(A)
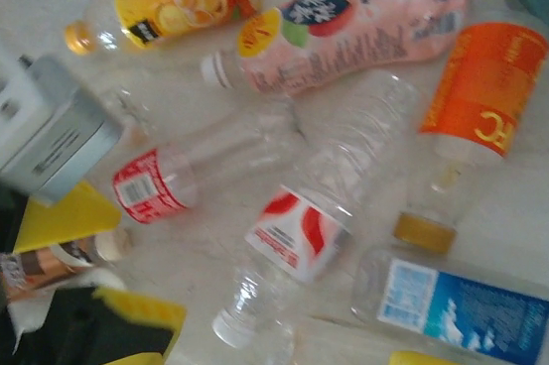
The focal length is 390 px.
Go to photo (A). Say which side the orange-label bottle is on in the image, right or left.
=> right
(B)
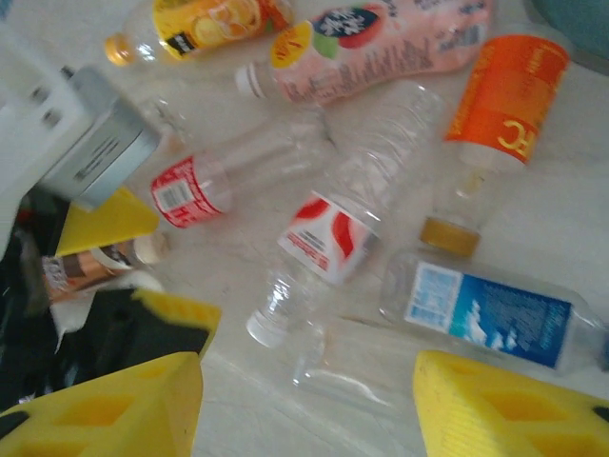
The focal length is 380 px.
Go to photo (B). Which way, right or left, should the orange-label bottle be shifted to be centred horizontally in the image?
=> left
